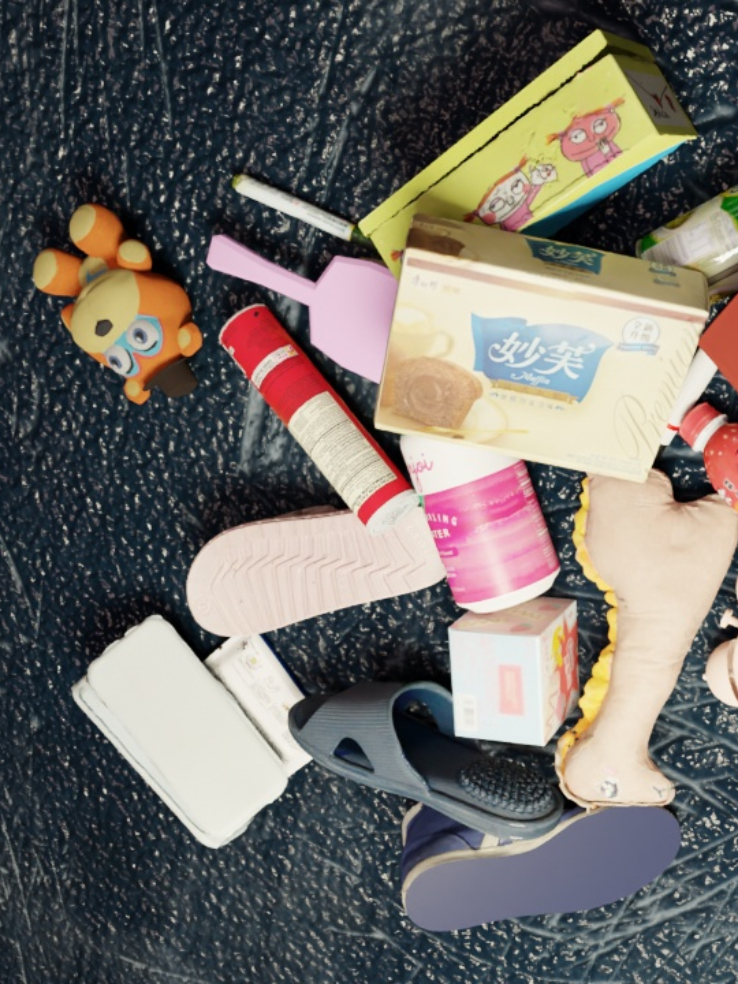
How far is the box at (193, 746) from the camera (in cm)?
118.1
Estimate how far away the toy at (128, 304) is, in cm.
108.3
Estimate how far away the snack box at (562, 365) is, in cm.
87.8
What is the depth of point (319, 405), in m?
1.007
